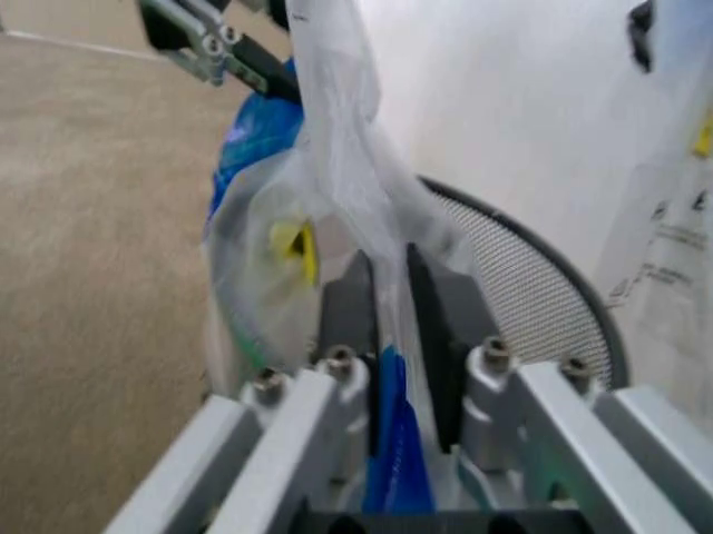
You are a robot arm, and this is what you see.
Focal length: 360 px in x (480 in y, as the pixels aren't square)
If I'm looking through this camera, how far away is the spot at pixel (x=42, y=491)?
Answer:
Approximately 13.5 in.
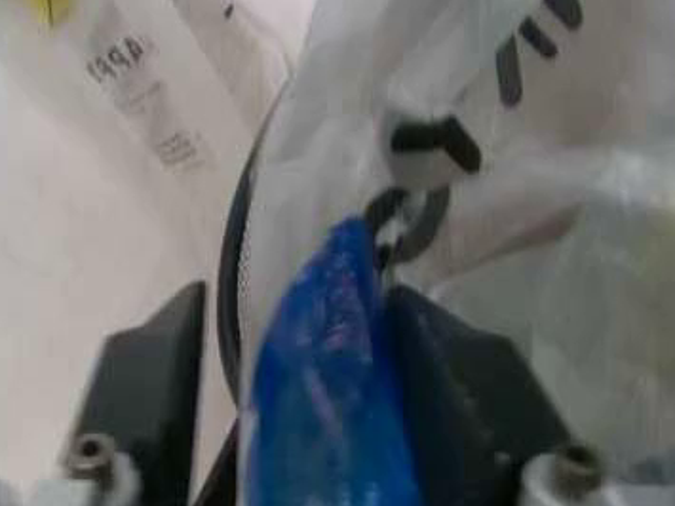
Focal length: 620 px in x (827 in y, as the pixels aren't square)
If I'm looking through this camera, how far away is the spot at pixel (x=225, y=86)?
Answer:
Approximately 19.4 in.
